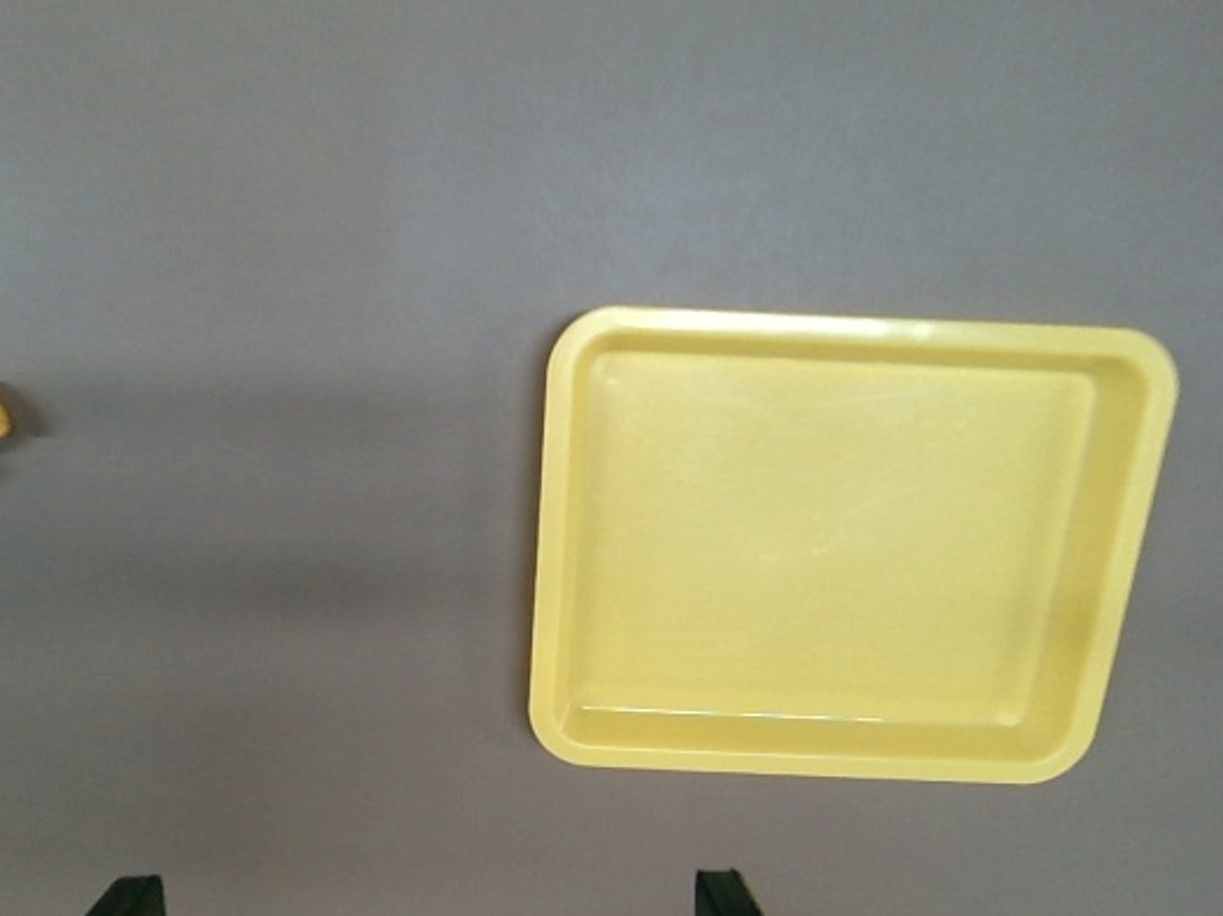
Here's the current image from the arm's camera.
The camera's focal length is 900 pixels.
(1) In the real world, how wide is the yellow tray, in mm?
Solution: Roughly 336 millimeters.
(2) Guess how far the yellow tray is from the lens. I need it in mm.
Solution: Roughly 525 millimeters.
